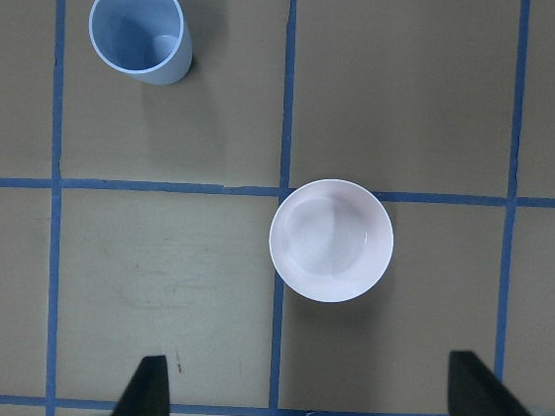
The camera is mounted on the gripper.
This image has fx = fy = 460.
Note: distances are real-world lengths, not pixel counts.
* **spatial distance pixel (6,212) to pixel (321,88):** 357 mm
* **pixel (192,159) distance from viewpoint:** 482 mm
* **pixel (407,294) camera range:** 494 mm
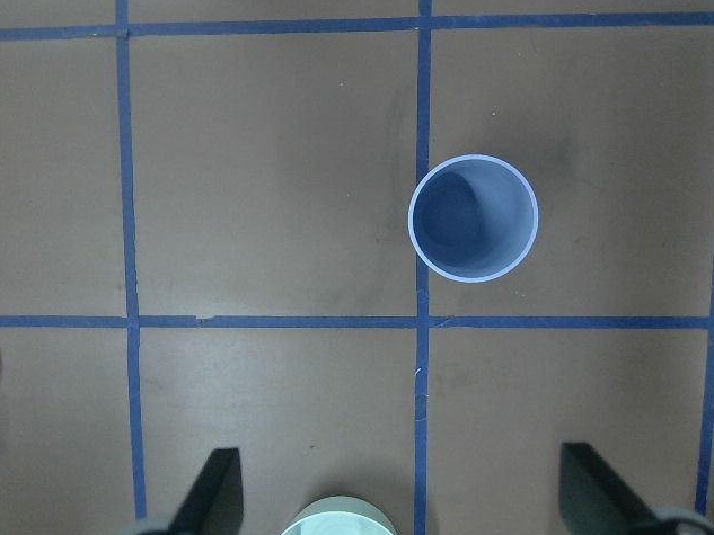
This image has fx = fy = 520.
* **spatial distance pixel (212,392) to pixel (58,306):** 150 mm
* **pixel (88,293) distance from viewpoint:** 444 mm
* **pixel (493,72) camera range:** 410 mm
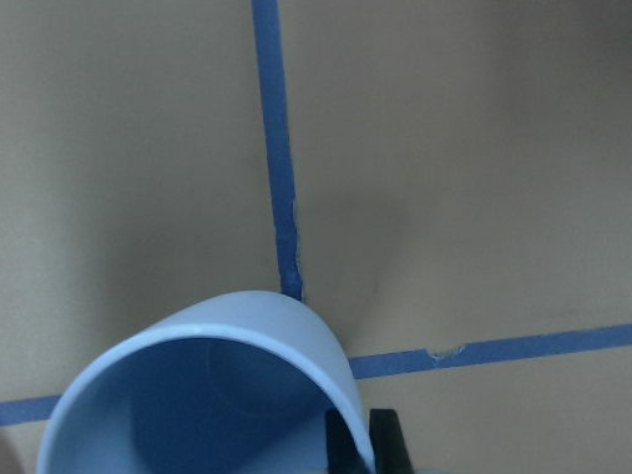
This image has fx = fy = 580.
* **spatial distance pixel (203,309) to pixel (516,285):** 131 mm
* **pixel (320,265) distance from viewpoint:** 235 mm
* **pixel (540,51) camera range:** 229 mm
